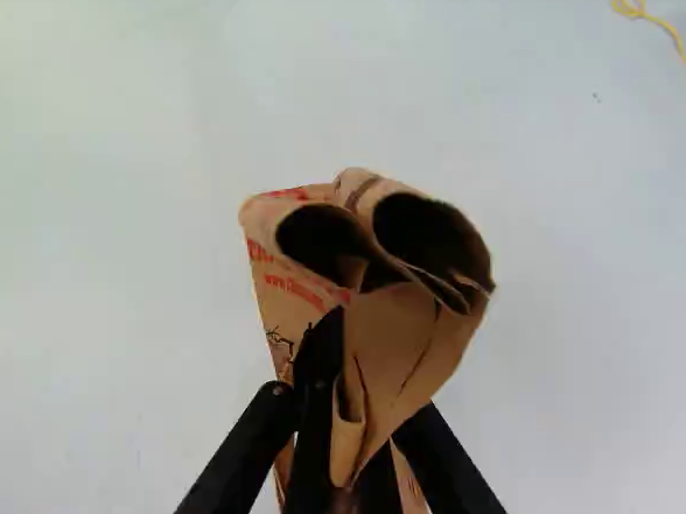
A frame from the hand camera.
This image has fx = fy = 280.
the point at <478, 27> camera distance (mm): 899
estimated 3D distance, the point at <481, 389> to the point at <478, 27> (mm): 1055
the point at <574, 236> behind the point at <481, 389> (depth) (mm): 104
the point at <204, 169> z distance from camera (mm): 731
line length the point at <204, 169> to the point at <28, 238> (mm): 457
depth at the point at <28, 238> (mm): 665
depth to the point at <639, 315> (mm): 630
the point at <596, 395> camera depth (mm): 581
